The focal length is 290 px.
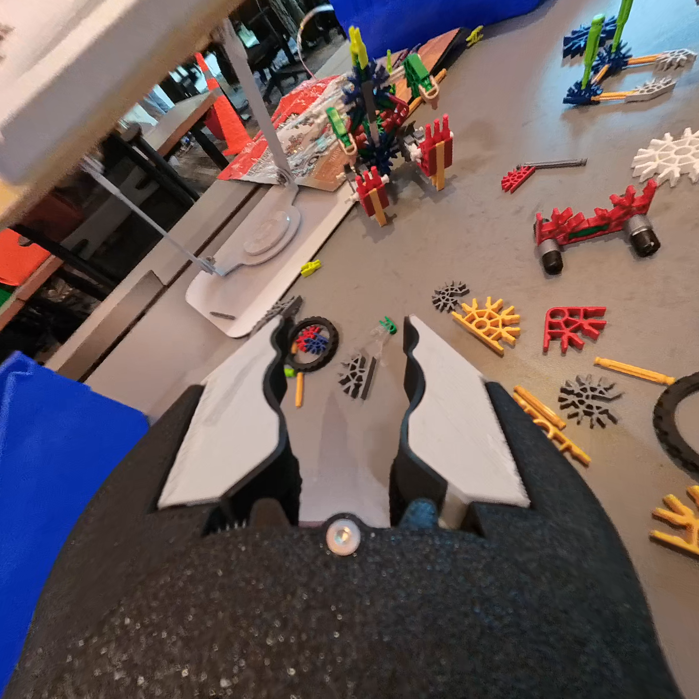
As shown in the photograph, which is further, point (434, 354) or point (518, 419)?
point (434, 354)

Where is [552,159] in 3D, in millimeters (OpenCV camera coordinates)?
(140, -131, 203)

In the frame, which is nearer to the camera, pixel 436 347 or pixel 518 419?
pixel 518 419

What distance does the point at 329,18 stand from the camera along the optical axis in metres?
1.906

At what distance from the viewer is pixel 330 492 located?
0.165m

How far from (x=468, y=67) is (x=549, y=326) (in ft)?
1.083

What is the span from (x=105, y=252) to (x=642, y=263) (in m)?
1.497

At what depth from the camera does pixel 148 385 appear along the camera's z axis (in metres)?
0.308

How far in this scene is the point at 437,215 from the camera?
9.02 inches

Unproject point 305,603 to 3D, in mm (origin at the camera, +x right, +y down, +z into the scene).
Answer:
(-7, 38, 44)

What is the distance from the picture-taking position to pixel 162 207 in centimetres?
115.6

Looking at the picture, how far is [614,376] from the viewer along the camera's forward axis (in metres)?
0.130

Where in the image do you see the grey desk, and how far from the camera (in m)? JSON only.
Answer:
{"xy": [435, 242], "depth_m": 0.217}

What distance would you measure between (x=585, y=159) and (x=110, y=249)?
1.452 m

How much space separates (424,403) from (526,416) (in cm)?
2.7

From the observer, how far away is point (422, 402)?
0.277ft

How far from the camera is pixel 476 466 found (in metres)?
0.067

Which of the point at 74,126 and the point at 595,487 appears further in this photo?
the point at 74,126
